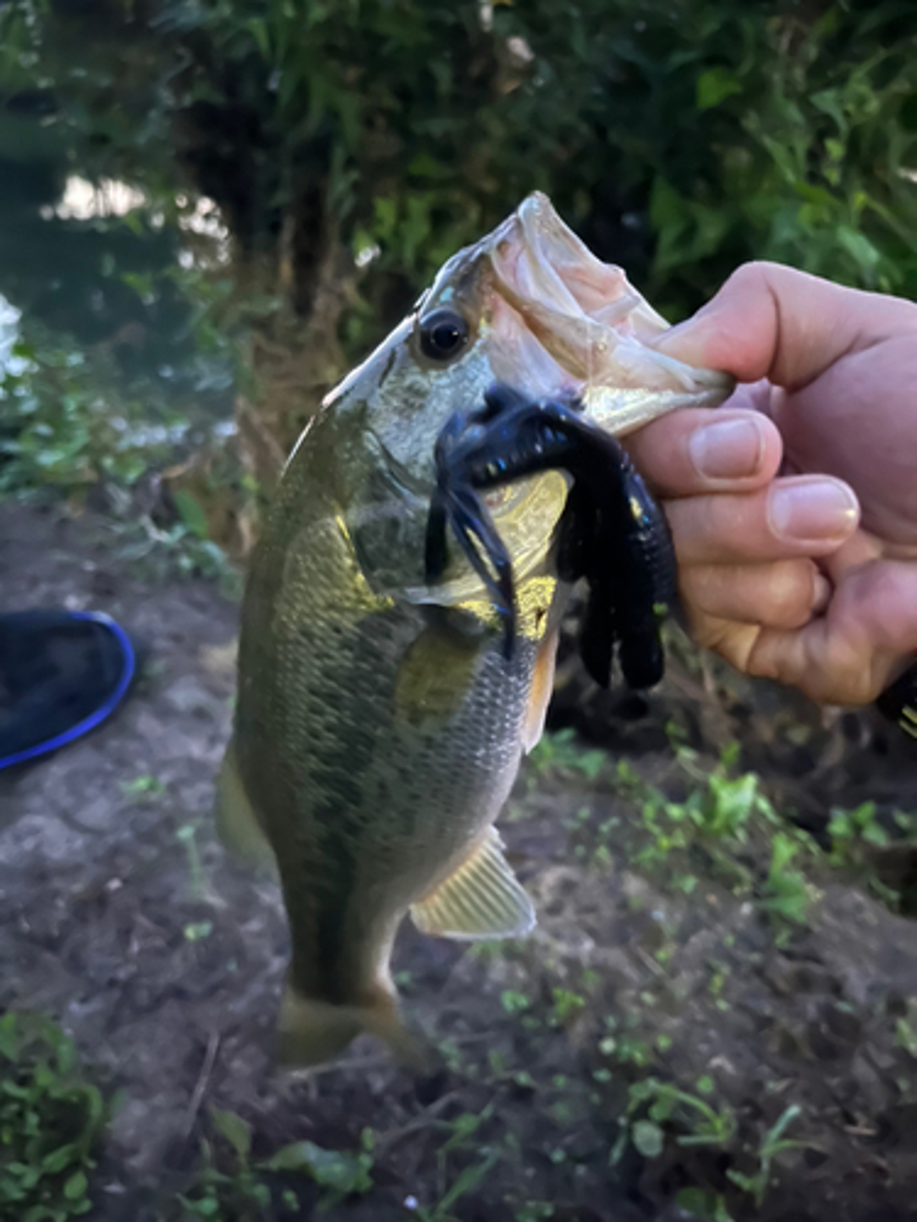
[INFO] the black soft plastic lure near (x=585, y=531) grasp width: 4 centimeters.
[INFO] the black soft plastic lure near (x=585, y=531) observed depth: 23 centimeters.
